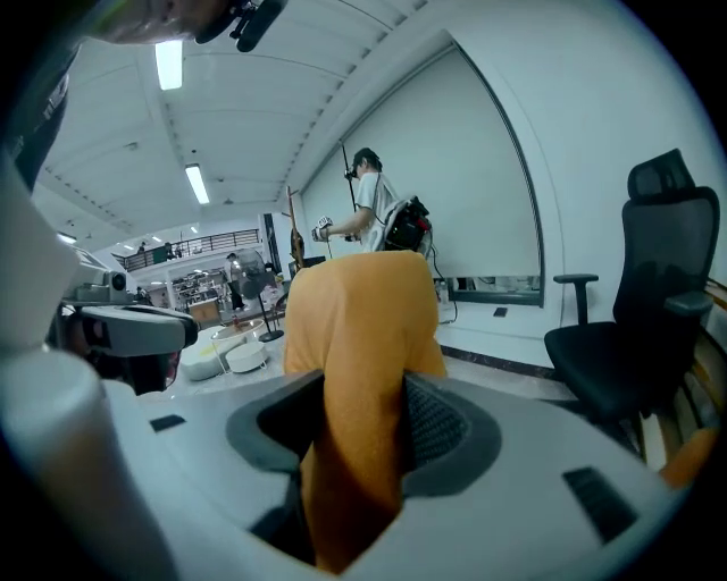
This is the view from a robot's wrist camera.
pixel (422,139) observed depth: 109 cm
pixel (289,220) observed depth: 363 cm
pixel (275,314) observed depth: 343 cm
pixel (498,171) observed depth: 79 cm
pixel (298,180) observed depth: 269 cm
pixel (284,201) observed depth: 354 cm
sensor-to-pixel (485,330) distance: 96 cm
